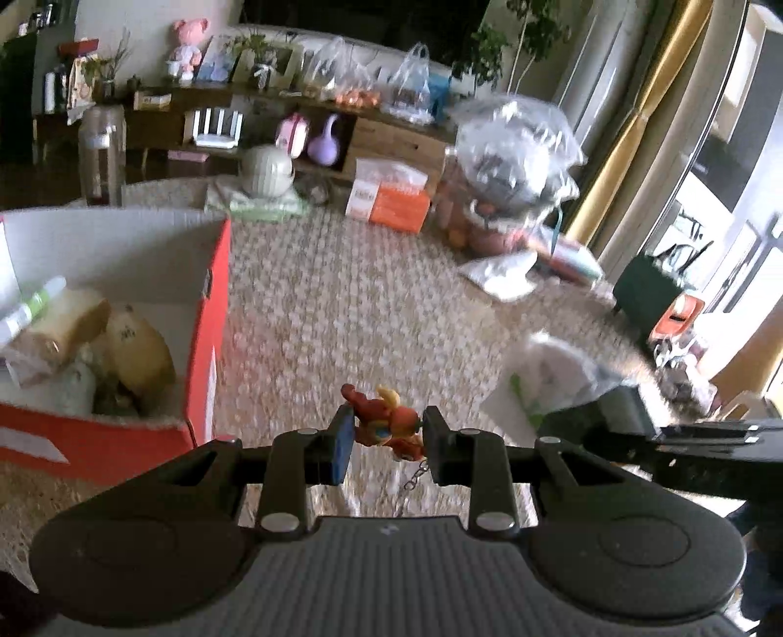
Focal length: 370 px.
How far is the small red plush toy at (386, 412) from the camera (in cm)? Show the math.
Actual size ≈ 2.5 cm
Edge pixels: (374, 445), (394, 391)
Apparent size = √((394 - 374)² + (445 - 391)²) = 58 px
Depth = focal length · actual size / apparent size = 370 · 2.5 / 58 = 15.9 cm
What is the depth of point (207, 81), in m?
1.437
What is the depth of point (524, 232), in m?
0.604
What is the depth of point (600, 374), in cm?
15.7
